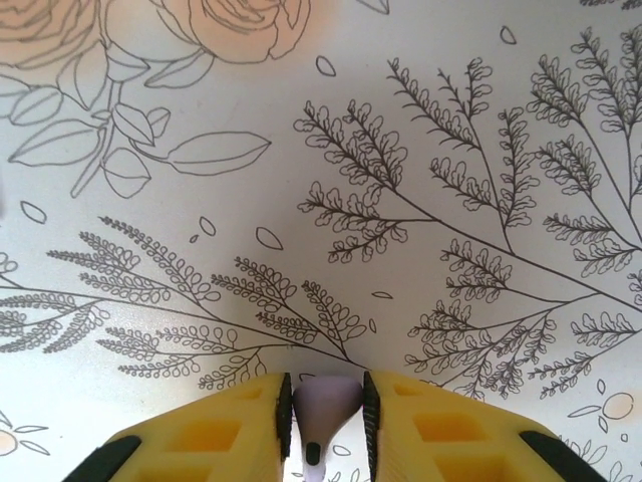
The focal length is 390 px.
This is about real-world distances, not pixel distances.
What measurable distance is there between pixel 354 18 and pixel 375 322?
6.5 centimetres

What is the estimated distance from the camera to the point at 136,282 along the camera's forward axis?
0.278 ft

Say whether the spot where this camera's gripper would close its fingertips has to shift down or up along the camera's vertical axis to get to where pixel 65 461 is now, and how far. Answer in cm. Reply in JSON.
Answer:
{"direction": "down", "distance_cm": 1.8}

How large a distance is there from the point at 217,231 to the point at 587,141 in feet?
0.275

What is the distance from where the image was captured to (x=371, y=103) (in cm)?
8.0

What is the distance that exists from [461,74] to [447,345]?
0.063m

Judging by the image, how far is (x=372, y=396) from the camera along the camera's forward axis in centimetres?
8.3

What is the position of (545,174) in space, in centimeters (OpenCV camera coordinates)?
(5.0, -1.5, 8.7)

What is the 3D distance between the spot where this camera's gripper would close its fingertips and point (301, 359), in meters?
0.010

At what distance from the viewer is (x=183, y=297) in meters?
0.087

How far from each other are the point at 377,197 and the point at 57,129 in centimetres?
6.5

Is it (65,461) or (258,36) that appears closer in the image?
(258,36)

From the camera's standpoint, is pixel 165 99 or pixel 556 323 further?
pixel 556 323

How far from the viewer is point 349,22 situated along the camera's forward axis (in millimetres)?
75

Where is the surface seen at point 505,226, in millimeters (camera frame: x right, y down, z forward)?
(42, -3, 90)

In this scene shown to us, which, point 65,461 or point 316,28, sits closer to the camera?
point 316,28

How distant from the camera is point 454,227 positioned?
0.089m

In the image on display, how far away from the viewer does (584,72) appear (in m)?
0.082

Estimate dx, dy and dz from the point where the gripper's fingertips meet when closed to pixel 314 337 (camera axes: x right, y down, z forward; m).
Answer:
(-0.003, -0.013, -0.001)

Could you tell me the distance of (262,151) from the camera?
8.0 centimetres

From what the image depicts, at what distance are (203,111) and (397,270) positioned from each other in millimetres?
54

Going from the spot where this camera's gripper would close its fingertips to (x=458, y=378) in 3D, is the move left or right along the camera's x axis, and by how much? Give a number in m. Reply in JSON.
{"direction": "right", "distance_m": 0.033}

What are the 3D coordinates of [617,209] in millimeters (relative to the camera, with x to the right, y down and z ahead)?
(69, -7, 92)

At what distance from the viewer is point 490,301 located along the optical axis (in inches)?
3.73

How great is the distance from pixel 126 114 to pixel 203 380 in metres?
0.061
